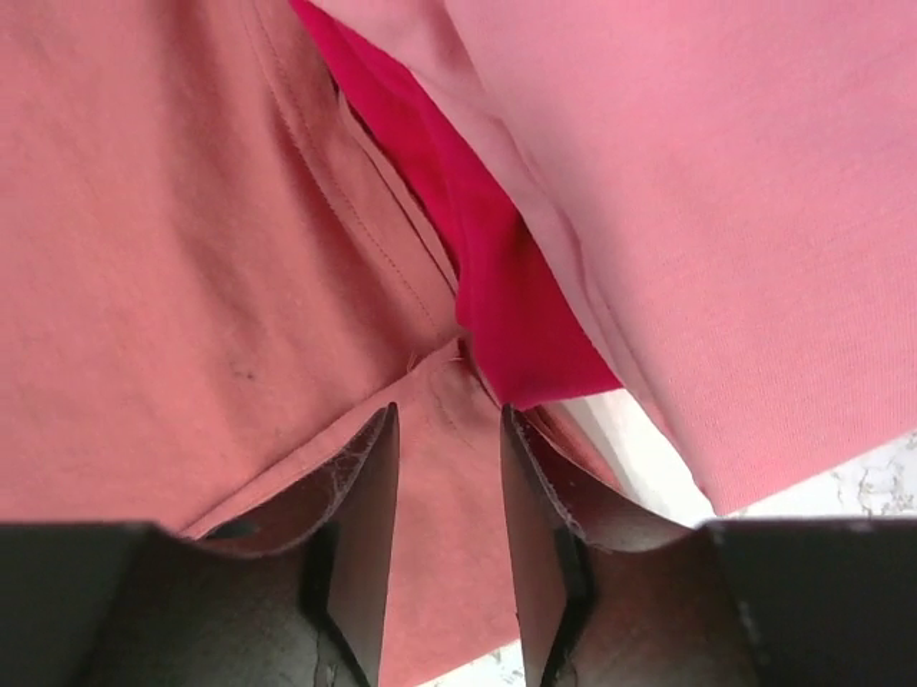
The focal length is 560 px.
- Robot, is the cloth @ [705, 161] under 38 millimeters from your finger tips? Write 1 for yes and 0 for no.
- 0
